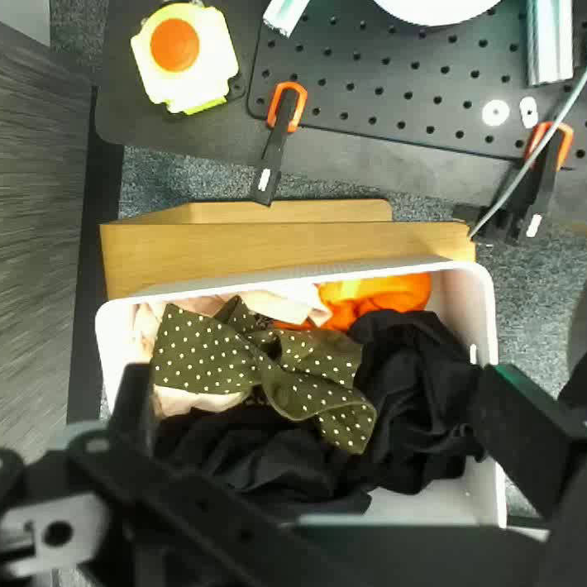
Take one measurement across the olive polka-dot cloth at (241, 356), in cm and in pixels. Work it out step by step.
Actual size ≈ 22.2 cm
Opposite edges: (159, 327), (367, 400)
Apparent size = √((367 - 159)² + (400 - 327)²) = 220 px
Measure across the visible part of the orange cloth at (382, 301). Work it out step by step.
Actual size ≈ 10.9 cm
Opposite edges: (329, 307), (428, 297)
Apparent size = √((428 - 329)² + (307 - 297)²) = 100 px
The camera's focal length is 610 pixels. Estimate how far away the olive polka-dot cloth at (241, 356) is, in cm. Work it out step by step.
Distance from the camera = focal length × actual size / apparent size = 610 × 22.2 / 220 = 61.6 cm
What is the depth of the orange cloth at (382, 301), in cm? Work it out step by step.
Distance from the camera = focal length × actual size / apparent size = 610 × 10.9 / 100 = 66.5 cm
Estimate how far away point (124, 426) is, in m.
0.125
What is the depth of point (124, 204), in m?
1.495
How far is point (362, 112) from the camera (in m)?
0.546
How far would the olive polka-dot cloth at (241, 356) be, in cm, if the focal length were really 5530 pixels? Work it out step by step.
Distance from the camera = focal length × actual size / apparent size = 5530 × 22.2 / 220 = 558.0 cm
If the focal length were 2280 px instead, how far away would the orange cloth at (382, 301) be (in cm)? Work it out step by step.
Distance from the camera = focal length × actual size / apparent size = 2280 × 10.9 / 100 = 248.5 cm
